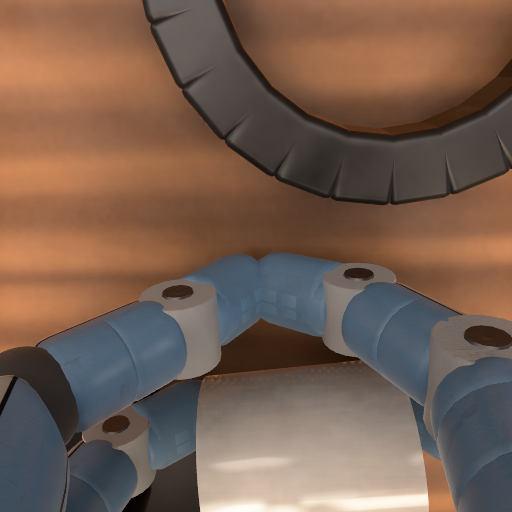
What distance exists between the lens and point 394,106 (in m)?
0.12

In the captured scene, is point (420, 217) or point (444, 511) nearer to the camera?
point (420, 217)

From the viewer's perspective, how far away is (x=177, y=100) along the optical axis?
118mm

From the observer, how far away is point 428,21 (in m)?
0.11

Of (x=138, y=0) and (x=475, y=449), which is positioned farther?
(x=138, y=0)

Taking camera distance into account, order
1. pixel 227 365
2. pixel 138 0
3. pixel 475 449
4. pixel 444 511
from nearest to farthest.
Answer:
1. pixel 475 449
2. pixel 138 0
3. pixel 227 365
4. pixel 444 511

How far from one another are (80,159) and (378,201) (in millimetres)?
74

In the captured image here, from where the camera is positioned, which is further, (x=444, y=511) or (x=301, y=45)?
(x=444, y=511)

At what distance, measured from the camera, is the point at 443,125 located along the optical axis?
0.348 ft

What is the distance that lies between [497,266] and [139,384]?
0.10 metres

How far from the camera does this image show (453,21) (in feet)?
0.37

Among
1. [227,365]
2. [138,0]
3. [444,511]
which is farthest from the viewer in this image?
[444,511]

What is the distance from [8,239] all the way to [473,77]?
125mm

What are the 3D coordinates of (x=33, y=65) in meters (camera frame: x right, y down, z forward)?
(-0.053, -0.045, 0.115)

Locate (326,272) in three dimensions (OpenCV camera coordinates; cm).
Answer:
(1.6, 0.4, 11.0)

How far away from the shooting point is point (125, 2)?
0.362ft

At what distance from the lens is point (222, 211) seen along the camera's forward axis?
0.419ft

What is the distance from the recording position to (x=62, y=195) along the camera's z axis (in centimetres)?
12.6

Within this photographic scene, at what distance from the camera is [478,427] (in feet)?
0.20

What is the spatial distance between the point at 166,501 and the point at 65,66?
0.13 metres

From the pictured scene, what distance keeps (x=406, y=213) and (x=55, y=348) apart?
0.297 ft

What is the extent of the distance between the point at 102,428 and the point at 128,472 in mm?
13

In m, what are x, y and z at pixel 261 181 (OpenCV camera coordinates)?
(0.001, -0.019, 0.125)
